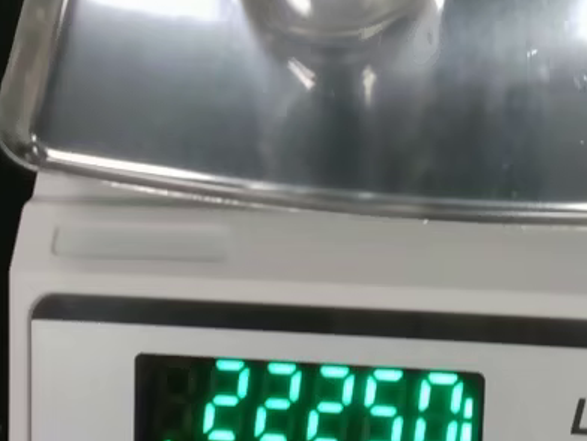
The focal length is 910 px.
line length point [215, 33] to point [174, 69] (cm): 1.3
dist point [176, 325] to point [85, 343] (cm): 2.1
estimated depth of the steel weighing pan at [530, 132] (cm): 19.5
